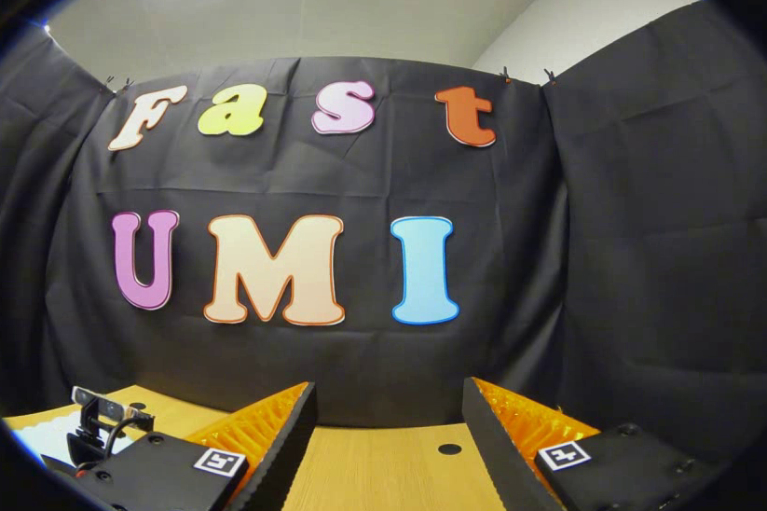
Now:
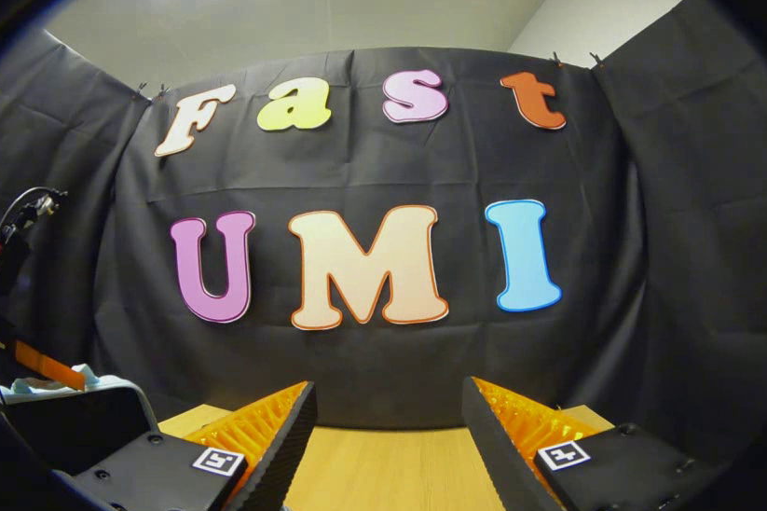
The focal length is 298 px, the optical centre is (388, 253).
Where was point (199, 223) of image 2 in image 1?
[135, 217]
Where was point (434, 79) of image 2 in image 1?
[367, 92]
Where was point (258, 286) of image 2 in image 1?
[180, 279]
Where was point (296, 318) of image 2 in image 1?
[208, 311]
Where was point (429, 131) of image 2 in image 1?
[350, 144]
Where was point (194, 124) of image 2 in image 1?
[145, 122]
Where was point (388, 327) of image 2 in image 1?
[287, 327]
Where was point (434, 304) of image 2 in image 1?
[331, 310]
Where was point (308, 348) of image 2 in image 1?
[218, 339]
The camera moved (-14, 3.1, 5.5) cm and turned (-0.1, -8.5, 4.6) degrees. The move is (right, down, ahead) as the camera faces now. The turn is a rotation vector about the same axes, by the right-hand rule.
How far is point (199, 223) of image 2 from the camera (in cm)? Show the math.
In image 1: (135, 217)
Lens distortion: too large to triangulate
Depth by eye ≈ 73.1 cm
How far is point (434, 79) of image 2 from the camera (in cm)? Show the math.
In image 1: (367, 92)
Lens distortion: too large to triangulate
Depth by eye ≈ 83.4 cm
